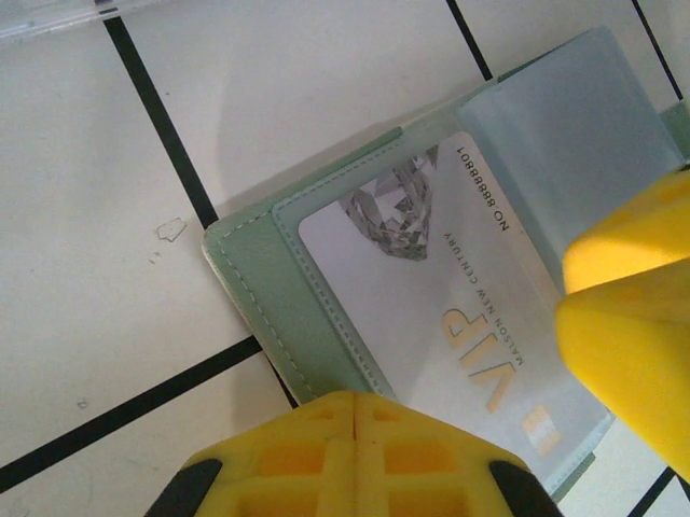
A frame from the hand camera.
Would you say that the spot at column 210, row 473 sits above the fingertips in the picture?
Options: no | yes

no

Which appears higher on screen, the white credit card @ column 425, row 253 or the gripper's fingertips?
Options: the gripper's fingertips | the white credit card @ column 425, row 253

the white credit card @ column 425, row 253

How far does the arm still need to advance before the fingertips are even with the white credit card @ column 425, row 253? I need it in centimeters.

2.5 cm

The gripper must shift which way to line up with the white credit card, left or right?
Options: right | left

right

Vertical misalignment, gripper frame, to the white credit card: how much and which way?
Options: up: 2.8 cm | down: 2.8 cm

up: 2.8 cm

